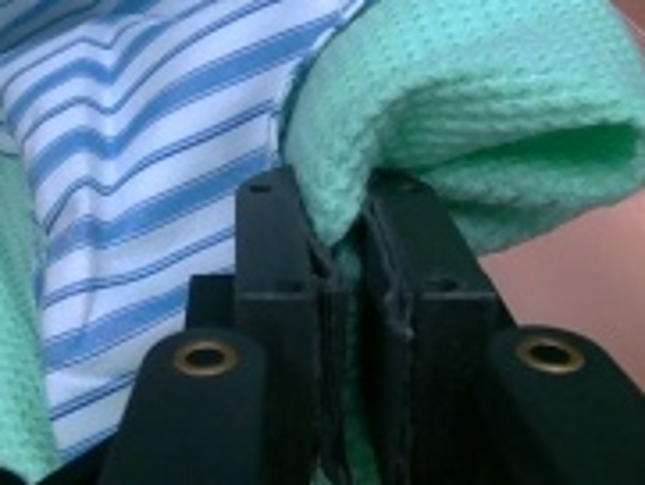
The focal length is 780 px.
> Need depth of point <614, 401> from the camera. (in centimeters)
Looks like 6.6 centimeters.
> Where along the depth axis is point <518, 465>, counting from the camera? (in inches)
2.6 inches from the camera.
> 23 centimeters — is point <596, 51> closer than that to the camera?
Yes
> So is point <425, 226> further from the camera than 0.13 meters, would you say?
No
